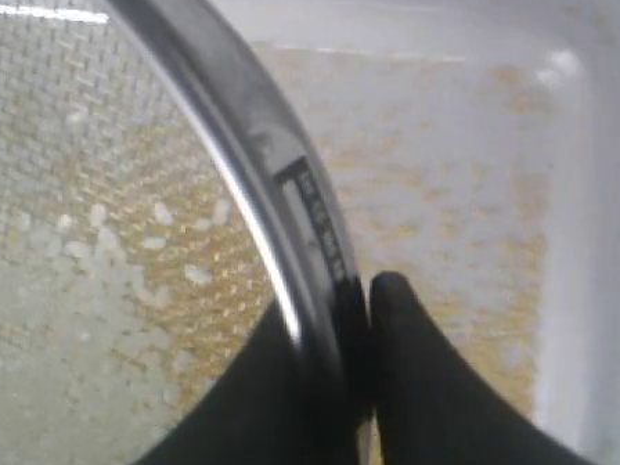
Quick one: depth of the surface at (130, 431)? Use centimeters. Maybe 15.2 centimeters.
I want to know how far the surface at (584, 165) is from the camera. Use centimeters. Approximately 16.3 centimeters.
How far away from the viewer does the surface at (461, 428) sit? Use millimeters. The camera is 80 millimeters from the surface at (461, 428).
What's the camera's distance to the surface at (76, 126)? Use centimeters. Around 14.1 centimeters.
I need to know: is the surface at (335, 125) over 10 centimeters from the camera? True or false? true
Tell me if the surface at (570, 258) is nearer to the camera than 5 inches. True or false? false
